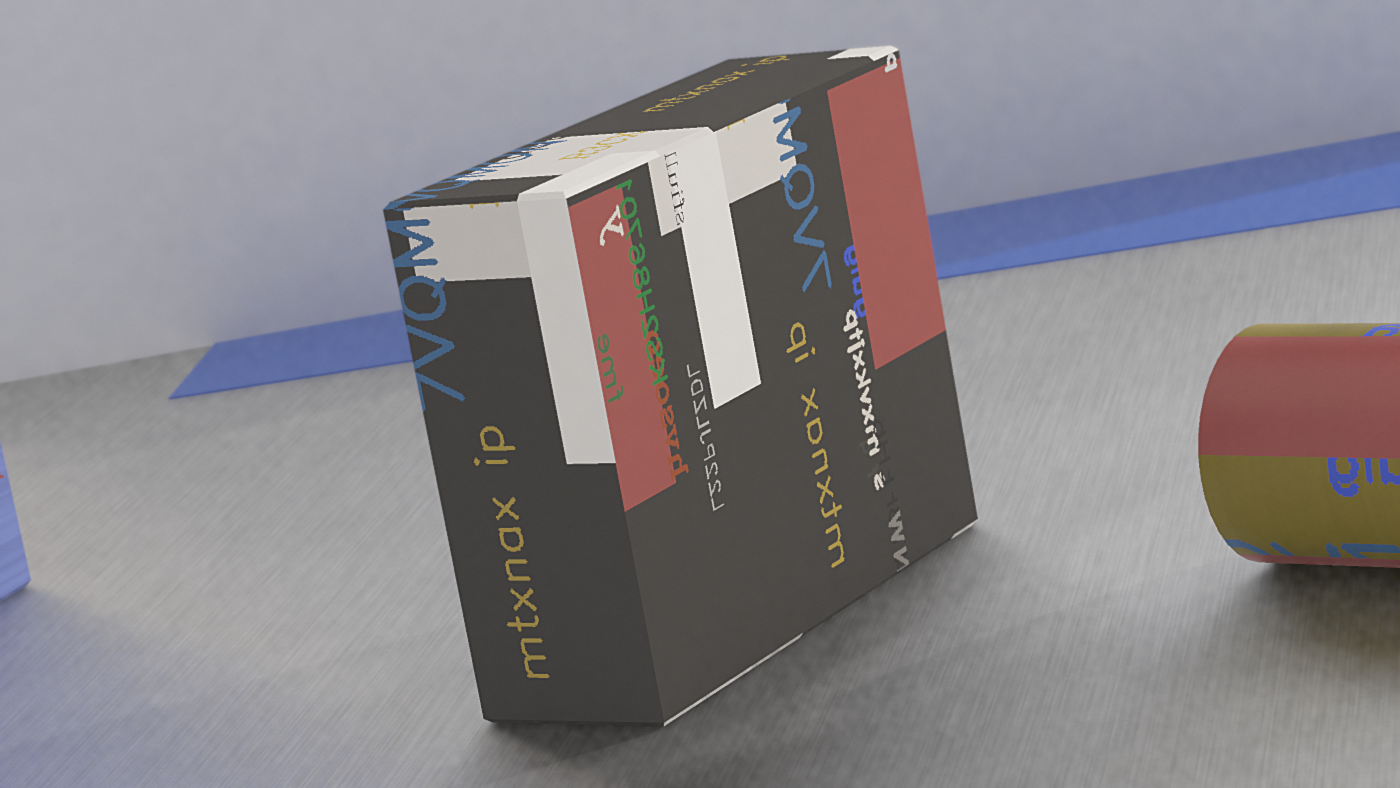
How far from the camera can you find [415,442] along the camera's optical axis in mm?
756

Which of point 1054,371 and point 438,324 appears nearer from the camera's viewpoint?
point 438,324

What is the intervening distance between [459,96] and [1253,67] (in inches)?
6.36

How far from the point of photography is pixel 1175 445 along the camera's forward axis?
66.0 centimetres

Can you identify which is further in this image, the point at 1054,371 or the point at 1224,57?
the point at 1224,57

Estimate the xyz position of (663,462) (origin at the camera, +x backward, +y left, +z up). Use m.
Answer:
(-0.566, 0.005, -0.009)

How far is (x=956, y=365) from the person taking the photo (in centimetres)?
73.9

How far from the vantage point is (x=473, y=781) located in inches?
21.95

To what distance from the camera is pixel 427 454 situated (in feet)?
2.444

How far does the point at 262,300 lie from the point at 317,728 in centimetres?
29.0

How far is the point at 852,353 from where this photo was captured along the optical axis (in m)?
0.607

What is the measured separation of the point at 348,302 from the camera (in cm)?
87.4

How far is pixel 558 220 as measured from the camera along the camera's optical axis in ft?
1.806

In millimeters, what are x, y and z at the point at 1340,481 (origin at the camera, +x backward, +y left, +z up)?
(-562, -84, -12)

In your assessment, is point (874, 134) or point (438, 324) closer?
point (438, 324)

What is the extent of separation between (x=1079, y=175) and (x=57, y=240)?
20.9cm

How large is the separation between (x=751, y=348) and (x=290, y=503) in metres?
0.164

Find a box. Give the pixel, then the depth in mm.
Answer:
(682,382), 570 mm
